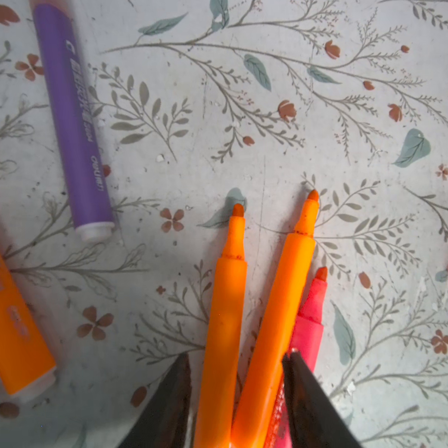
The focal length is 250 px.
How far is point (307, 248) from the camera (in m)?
0.124
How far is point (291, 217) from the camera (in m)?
0.138
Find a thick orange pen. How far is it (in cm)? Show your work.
Location: (215, 408)
Edges: (208, 325), (240, 328)
Size in pixels = √((240 - 208)² + (328 - 325)²) = 32 px
Physical size ≈ 1.4 cm
Depth = focal length · physical size / size in pixels = 250 · 1.4 / 32 = 10.9 cm
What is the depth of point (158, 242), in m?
0.121
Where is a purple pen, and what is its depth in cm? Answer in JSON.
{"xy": [93, 221], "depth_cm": 10.4}
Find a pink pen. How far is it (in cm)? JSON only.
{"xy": [308, 332], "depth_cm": 12.0}
